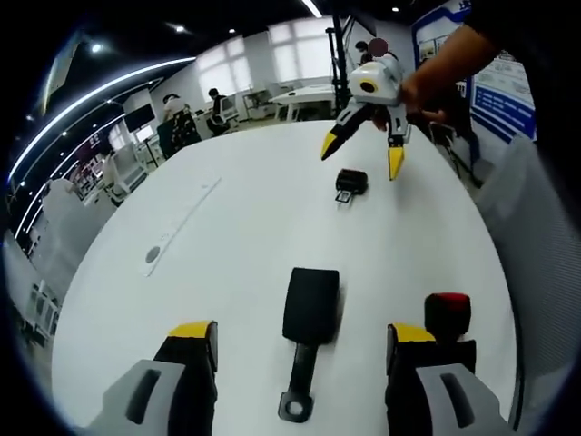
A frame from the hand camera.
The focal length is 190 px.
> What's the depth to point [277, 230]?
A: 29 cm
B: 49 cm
A
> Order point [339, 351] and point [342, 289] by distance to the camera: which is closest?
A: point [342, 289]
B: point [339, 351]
B
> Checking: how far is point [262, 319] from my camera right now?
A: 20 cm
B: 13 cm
A
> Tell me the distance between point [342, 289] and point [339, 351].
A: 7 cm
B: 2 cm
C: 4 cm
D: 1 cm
A
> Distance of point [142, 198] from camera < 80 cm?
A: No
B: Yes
B
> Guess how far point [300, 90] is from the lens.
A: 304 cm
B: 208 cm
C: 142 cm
B
